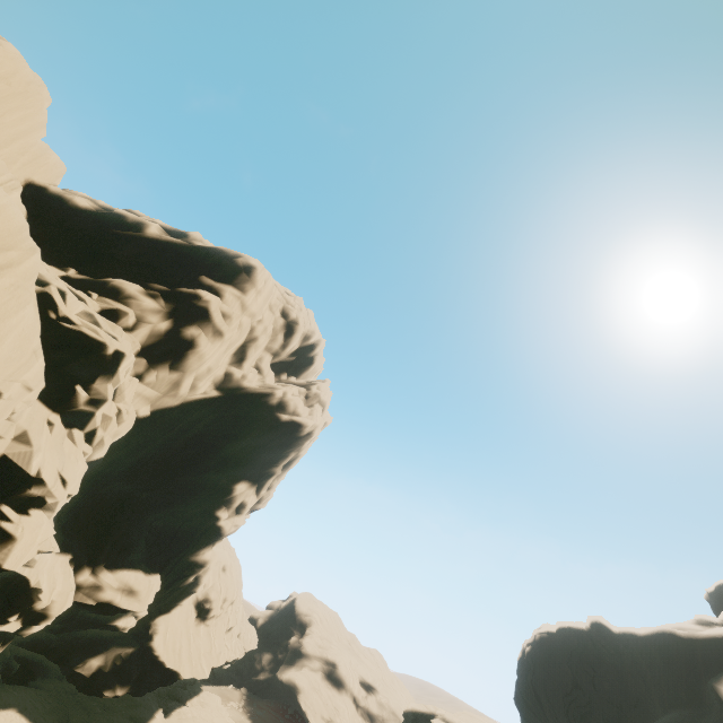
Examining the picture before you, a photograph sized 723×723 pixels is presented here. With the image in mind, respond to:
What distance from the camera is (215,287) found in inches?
1060

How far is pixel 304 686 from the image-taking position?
7169 cm

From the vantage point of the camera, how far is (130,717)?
32750 millimetres

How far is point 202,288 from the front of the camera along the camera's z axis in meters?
26.5

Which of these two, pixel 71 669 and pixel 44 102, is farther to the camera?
pixel 71 669

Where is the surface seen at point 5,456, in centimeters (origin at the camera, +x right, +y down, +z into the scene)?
(-1352, 362, 1371)

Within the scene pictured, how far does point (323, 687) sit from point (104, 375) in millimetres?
86586

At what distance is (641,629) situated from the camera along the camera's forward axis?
3653cm

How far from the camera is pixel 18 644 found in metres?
29.4

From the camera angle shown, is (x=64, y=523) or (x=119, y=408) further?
(x=64, y=523)

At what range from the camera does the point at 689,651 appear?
3266 centimetres

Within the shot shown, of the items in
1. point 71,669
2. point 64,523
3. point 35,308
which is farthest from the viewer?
point 71,669

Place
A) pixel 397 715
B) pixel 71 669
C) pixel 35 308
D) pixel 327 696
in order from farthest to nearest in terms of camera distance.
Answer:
pixel 397 715 > pixel 327 696 > pixel 71 669 > pixel 35 308

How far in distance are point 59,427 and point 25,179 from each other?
17.8 m

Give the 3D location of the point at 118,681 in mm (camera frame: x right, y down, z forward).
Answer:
(-20193, 26564, 29984)

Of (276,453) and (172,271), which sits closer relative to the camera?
(172,271)

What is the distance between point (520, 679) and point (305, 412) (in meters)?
42.9

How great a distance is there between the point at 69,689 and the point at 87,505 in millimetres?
20541

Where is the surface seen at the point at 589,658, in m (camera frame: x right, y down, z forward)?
(24.91, 32.45, 39.56)

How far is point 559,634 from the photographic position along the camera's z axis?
43.7 meters

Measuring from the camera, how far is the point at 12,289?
10945 millimetres

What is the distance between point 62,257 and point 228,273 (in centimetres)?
1009

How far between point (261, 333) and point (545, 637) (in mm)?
49845
